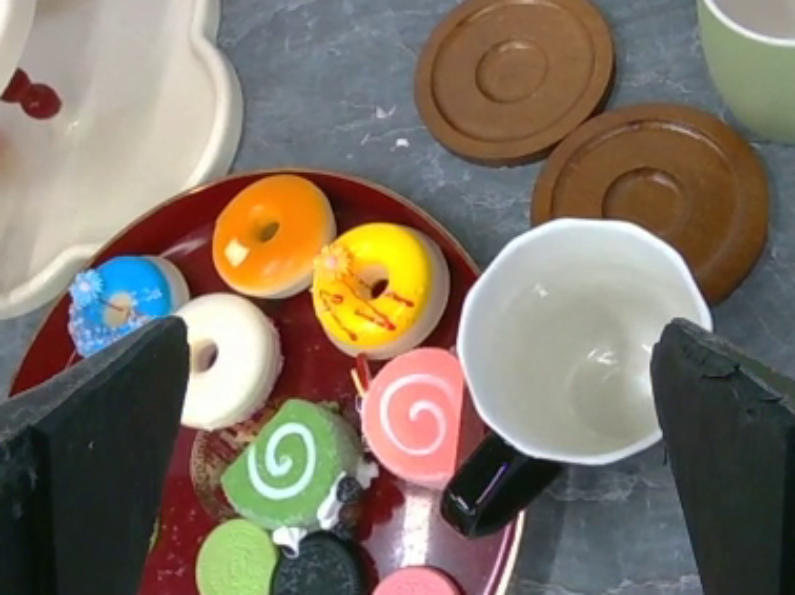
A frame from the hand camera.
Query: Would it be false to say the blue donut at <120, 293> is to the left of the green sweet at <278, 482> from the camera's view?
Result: no
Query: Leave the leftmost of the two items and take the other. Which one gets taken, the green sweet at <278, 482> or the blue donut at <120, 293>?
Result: the green sweet
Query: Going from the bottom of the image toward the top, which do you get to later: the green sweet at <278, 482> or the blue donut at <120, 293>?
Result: the blue donut
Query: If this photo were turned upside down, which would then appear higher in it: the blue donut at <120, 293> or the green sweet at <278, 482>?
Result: the green sweet
